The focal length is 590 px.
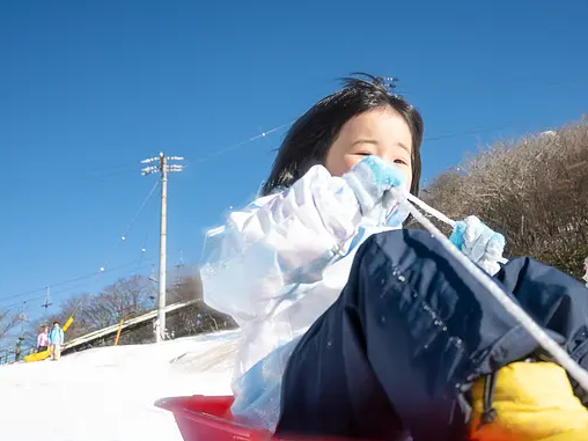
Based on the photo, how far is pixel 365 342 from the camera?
0.91m

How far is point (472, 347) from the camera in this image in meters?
0.73

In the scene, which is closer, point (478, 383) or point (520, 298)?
point (478, 383)

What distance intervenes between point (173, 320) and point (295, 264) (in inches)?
987

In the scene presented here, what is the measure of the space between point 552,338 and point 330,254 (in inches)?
23.4

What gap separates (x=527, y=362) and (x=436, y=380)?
0.12 meters

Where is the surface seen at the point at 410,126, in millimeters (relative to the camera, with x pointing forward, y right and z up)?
(1891, 375, 299)

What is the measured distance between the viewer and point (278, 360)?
1.18 meters

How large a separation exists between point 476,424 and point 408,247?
31cm

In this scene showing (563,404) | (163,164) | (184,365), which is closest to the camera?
(563,404)

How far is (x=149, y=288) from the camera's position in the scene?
31.8 metres

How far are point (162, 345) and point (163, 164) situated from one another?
9.07 m

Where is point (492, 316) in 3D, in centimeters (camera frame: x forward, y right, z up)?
(75, 26, -13)

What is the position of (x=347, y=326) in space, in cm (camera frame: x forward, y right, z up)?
(91, 8, -17)

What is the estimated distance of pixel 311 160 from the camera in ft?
6.03

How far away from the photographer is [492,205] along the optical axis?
15.4 meters

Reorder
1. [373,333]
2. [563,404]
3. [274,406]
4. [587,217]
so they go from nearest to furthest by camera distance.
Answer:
[563,404] < [373,333] < [274,406] < [587,217]

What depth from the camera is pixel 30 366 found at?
8.42 metres

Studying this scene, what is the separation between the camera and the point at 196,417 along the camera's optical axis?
4.23ft

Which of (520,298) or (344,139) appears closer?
(520,298)

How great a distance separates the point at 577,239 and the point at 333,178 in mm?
15265

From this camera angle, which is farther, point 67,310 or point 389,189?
point 67,310
